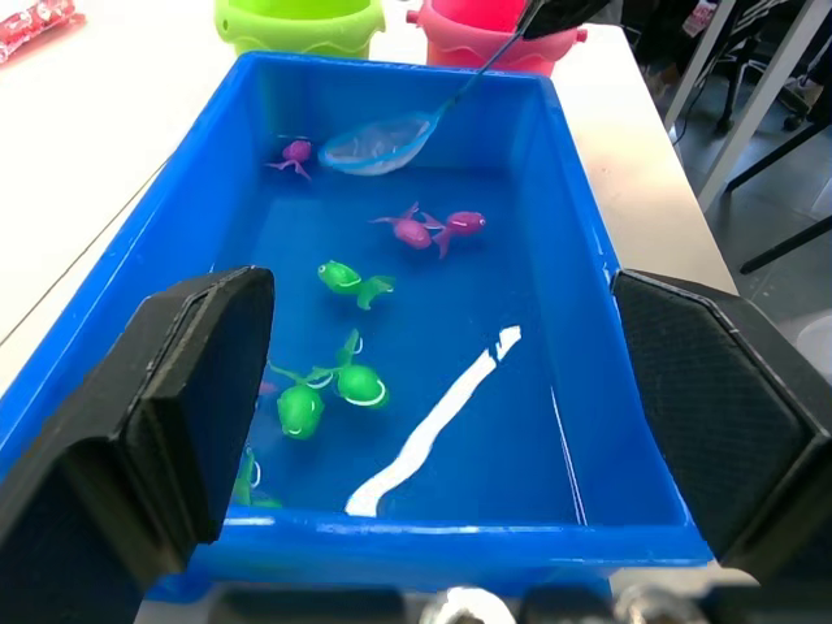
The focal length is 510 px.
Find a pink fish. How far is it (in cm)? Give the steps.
Position in the image: (463, 224)
Edge pixels: (440, 232), (479, 213)
Size in pixels = √((479 - 440)² + (232 - 213)²) = 43 px
Actual size ≈ 2.6 cm
Depth = focal length × actual size / size in pixels = 510 × 2.6 / 43 = 30.8 cm
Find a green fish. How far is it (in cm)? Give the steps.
Position in the image: (342, 280)
Edge pixels: (320, 277), (379, 293)
Size in pixels = √((379 - 320)² + (293 - 277)²) = 61 px
Actual size ≈ 3.2 cm
Depth = focal length × actual size / size in pixels = 510 × 3.2 / 61 = 26.8 cm
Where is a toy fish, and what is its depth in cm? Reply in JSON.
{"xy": [408, 230], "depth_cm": 29.5}
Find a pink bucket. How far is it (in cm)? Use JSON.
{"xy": [466, 31], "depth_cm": 33.7}
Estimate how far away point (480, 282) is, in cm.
28.4
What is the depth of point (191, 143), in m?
0.251
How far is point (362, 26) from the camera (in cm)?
33.7
